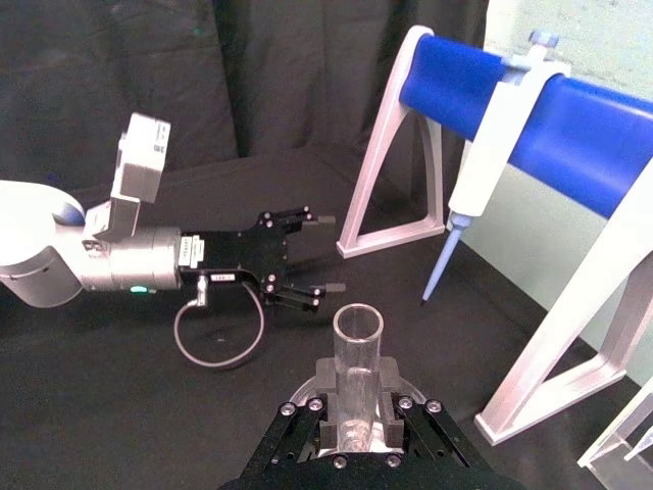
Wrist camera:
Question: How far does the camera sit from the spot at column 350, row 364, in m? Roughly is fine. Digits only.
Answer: 0.14

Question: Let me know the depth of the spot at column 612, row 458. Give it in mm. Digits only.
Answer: 330

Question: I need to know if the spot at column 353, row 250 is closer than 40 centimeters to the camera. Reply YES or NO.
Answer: NO

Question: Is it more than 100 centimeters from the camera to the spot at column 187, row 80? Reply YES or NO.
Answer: NO

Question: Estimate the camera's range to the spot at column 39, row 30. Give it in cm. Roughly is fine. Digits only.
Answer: 55

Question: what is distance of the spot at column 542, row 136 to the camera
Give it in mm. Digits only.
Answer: 293

